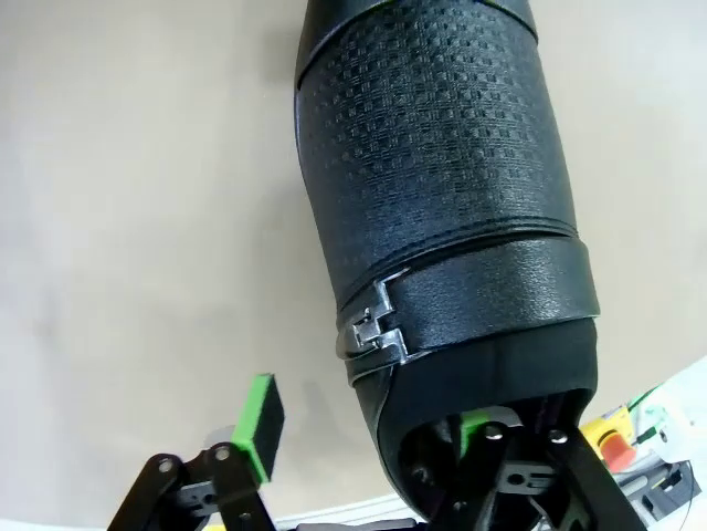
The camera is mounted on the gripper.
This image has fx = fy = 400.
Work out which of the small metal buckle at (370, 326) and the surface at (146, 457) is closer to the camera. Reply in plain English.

Comparing the small metal buckle at (370, 326) with the surface at (146, 457), the nearer to the camera is the small metal buckle at (370, 326).

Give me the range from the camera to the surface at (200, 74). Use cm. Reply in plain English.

In this image, the depth of the surface at (200, 74) is roughly 13.7 cm.

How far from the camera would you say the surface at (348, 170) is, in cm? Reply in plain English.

The surface at (348, 170) is at a depth of 11.3 cm.

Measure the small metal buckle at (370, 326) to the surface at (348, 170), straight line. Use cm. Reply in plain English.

The 3D distance between the small metal buckle at (370, 326) and the surface at (348, 170) comes to 4.5 cm.

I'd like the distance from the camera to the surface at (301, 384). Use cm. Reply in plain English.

Relative to the camera, the surface at (301, 384) sits at a depth of 20.2 cm.

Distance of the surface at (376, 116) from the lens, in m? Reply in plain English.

Along the camera's viewing axis, the surface at (376, 116) is 0.106 m out.

